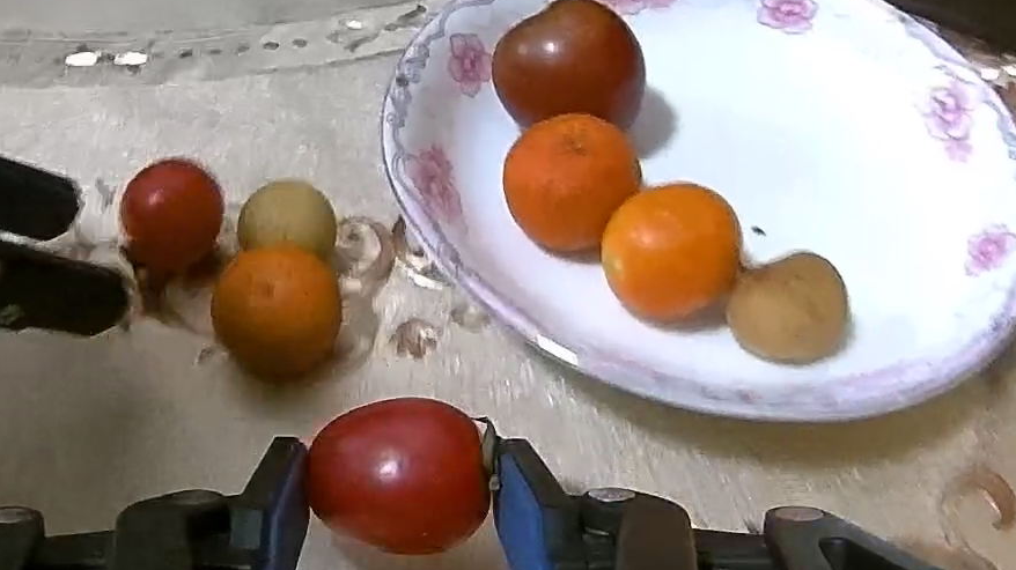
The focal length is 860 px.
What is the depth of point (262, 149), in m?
0.258
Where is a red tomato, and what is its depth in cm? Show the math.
Position in the image: (398, 474)
Edges: (393, 399), (403, 555)
Size in pixels = √((403 - 393)² + (555 - 399)²) = 156 px
Physical size ≈ 2.5 cm
Depth = focal length · physical size / size in pixels = 860 · 2.5 / 156 = 13.8 cm
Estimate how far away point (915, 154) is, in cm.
22.0
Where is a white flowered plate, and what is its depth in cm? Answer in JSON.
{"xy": [972, 155], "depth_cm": 20.5}
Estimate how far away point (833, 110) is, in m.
0.239
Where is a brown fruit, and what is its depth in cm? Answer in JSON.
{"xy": [787, 305], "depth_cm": 17.5}
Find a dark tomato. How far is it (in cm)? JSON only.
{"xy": [567, 61], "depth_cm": 21.8}
